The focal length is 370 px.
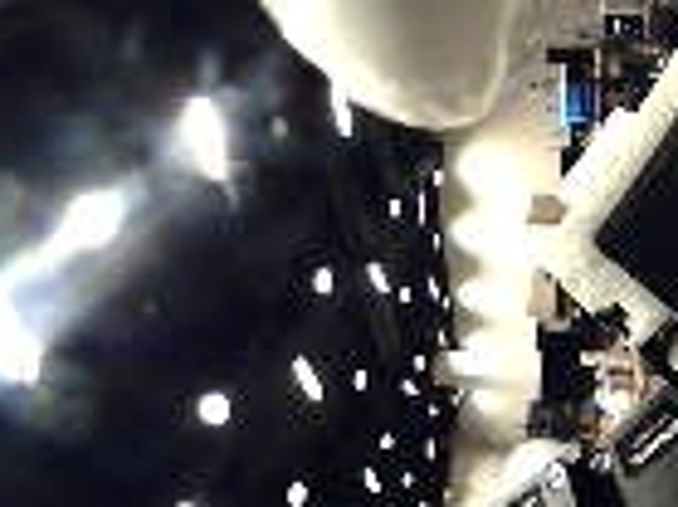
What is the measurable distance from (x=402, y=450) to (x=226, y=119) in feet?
18.049

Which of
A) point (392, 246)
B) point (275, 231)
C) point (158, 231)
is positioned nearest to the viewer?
point (158, 231)

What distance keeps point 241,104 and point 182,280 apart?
164.8 cm

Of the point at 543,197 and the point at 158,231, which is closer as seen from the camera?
the point at 158,231

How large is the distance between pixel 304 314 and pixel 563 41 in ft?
15.755

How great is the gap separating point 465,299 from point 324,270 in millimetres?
3306

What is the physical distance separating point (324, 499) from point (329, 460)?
568 millimetres

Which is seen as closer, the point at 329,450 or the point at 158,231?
the point at 158,231

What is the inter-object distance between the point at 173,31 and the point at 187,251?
181.5 cm

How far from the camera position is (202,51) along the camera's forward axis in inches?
120.84

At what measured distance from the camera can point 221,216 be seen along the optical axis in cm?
344.9

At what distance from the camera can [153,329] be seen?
3021 mm

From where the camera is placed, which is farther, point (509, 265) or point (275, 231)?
point (509, 265)

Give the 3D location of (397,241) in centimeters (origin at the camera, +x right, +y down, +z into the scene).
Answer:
(85.9, -17.3, 558.7)

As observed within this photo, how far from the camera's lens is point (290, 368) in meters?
4.177

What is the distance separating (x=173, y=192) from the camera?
307.9cm

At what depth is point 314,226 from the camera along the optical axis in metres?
4.306

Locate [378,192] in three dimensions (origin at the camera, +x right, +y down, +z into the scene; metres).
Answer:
(0.517, -0.836, 5.136)

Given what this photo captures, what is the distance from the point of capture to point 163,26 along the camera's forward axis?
9.044 ft

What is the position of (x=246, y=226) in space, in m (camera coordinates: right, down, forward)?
(-0.885, -0.235, 3.651)

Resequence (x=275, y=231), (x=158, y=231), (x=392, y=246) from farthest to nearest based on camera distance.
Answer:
1. (x=392, y=246)
2. (x=275, y=231)
3. (x=158, y=231)

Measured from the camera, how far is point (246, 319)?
3.727m

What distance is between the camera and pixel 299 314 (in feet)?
13.942
